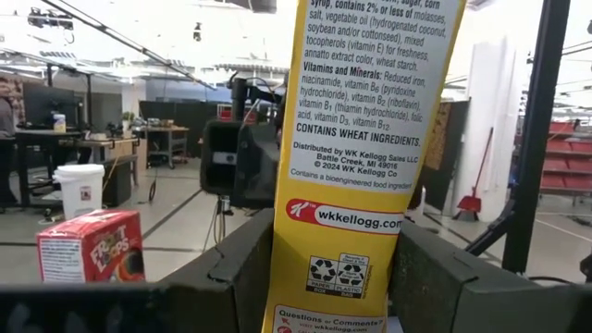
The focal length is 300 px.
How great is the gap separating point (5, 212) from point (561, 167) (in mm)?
7399

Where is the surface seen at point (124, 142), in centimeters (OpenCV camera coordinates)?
(-269.1, -41.1, 459.7)

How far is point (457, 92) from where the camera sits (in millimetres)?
4730

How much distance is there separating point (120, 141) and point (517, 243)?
505.3 centimetres

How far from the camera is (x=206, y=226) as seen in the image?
3573 millimetres

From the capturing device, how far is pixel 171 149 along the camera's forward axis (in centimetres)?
582.8

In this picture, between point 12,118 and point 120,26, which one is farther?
point 120,26

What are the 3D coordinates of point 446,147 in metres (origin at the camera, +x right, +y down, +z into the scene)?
(2.194, -0.327, 4.433)

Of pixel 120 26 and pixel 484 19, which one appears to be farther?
pixel 120 26

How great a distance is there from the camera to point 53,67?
4.711 metres

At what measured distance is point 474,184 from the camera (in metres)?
4.221

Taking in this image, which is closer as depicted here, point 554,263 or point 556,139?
point 554,263

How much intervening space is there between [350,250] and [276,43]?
5589 millimetres

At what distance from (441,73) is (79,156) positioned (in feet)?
16.333

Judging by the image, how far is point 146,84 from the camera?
538.9 cm

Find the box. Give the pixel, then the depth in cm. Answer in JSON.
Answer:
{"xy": [335, 268], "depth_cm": 8.7}

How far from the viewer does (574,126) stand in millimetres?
4267

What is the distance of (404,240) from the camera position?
82 mm
